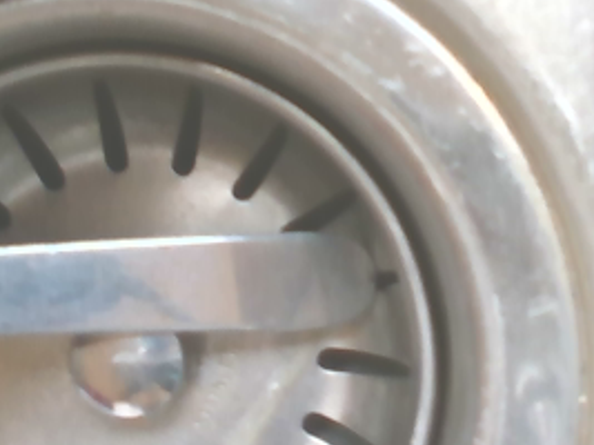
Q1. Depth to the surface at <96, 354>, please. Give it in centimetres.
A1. 17.3 centimetres.

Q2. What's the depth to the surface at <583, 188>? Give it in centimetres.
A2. The surface at <583, 188> sits about 15.2 centimetres away.

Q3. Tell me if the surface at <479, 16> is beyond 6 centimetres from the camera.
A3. yes

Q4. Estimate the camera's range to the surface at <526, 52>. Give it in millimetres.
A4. I'd say 151 millimetres.

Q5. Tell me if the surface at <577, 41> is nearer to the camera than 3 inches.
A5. no

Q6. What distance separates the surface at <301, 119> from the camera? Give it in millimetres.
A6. Somewhere near 161 millimetres.

